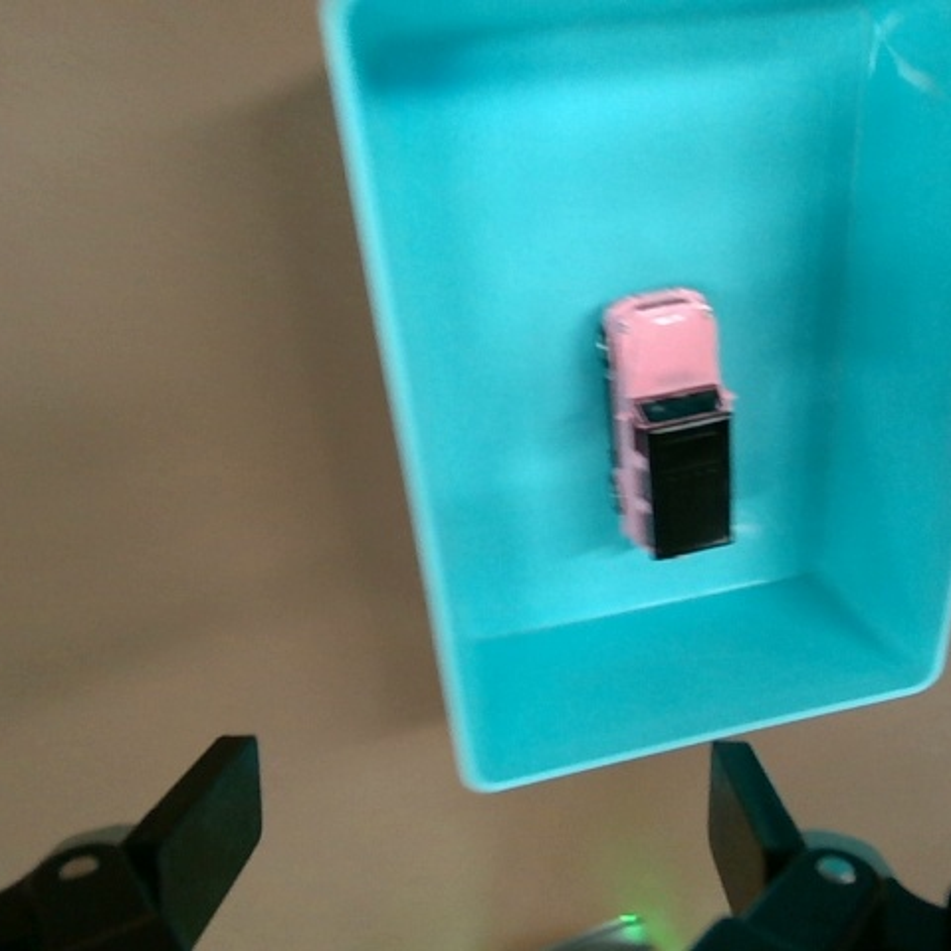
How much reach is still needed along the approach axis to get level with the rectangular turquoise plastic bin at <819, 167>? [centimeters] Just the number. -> 21.4
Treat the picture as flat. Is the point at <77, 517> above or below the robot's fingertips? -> above
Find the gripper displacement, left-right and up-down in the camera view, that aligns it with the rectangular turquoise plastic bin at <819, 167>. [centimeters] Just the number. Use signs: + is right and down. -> [14.2, -18.2]
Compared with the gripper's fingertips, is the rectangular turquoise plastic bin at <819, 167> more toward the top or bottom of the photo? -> top
